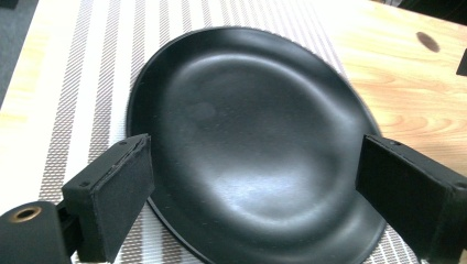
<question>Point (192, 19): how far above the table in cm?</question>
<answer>0.0 cm</answer>
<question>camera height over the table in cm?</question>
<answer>16.4 cm</answer>
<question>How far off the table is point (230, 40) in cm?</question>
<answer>2.1 cm</answer>
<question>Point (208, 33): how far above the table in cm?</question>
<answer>2.7 cm</answer>
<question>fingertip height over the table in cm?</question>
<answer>7.0 cm</answer>
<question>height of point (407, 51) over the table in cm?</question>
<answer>0.0 cm</answer>
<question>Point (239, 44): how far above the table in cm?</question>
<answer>1.9 cm</answer>
